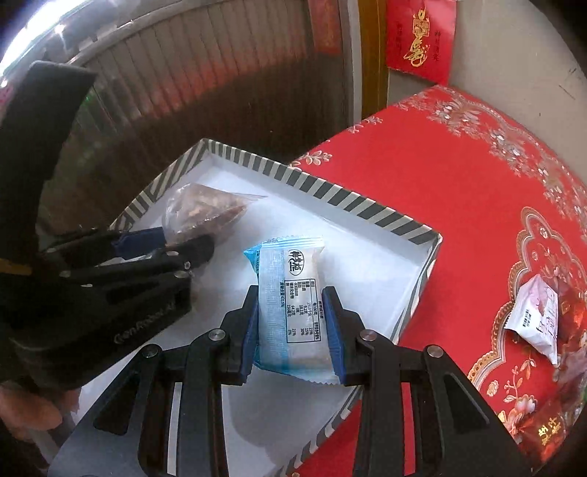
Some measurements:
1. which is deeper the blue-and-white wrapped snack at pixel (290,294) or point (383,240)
Between point (383,240) and the blue-and-white wrapped snack at pixel (290,294), the one that lies farther from the camera is point (383,240).
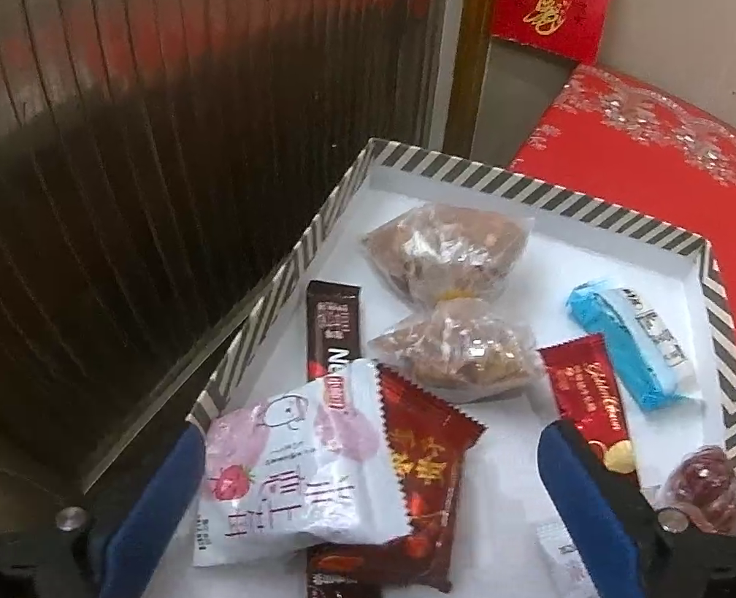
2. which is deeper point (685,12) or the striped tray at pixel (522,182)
Between the striped tray at pixel (522,182) and point (685,12), the one that lies farther from the camera is point (685,12).
